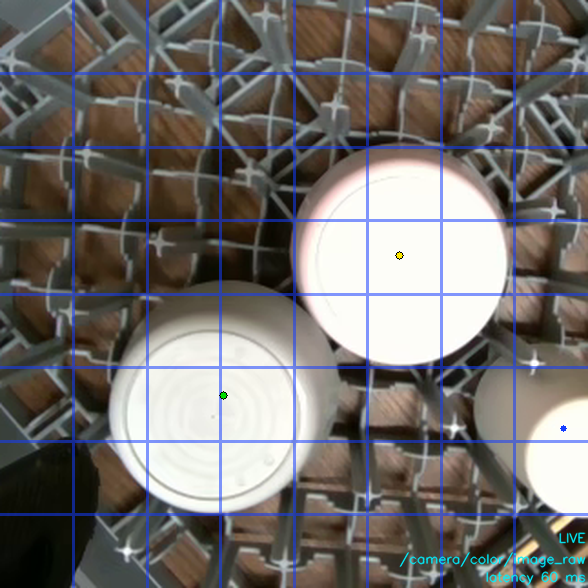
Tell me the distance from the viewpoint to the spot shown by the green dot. 27.8 cm
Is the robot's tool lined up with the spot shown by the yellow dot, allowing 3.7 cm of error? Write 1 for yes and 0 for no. 0
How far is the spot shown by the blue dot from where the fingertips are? 20.0 cm
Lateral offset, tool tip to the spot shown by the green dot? left by 7.4 cm
